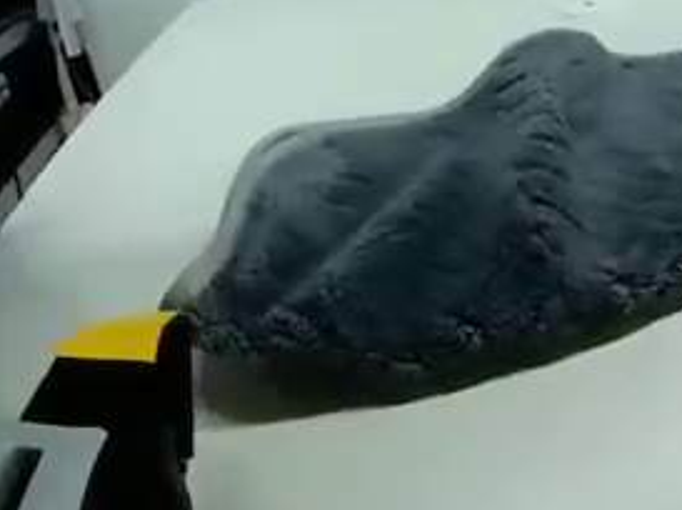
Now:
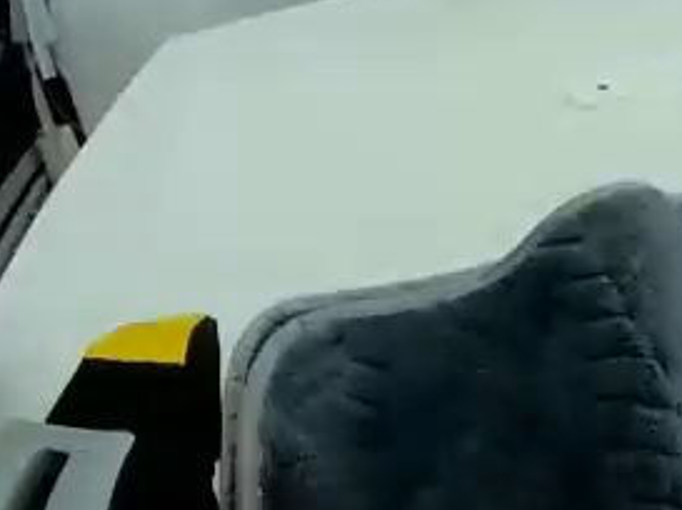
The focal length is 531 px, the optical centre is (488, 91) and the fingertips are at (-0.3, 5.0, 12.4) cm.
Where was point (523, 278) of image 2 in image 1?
[478, 96]
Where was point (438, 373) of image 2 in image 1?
[401, 158]
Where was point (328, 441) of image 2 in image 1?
[304, 198]
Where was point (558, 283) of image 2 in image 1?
[501, 90]
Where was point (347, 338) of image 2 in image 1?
[335, 143]
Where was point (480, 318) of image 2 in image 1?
[444, 128]
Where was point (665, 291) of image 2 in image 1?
[588, 100]
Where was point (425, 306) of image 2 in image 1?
[402, 122]
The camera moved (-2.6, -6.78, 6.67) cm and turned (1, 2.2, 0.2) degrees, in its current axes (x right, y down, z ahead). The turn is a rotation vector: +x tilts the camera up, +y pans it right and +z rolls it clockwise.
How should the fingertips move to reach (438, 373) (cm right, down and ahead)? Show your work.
Same point in image 1: (401, 158)
Lens distortion: too large to triangulate
Depth by eye ≈ 17.1 cm
Right of the camera ≈ -1.8 cm
Down from the camera ≈ 10.2 cm
Offset = (right, down, depth) − fingertips = (-1.8, 10.2, 17.1) − (-0.3, 5.0, 12.4) = (-1.5, 5.2, 4.7) cm
Would the fingertips close on that exact spot? no
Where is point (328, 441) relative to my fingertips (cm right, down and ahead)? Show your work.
Same point in image 1: (304, 198)
Lens distortion: too large to triangulate
Depth by eye ≈ 14.1 cm
Right of the camera ≈ -5.3 cm
Down from the camera ≈ 11.5 cm
Offset = (right, down, depth) − fingertips = (-5.3, 11.5, 14.1) − (-0.3, 5.0, 12.4) = (-5.0, 6.5, 1.7) cm
Would the fingertips close on that exact spot? no
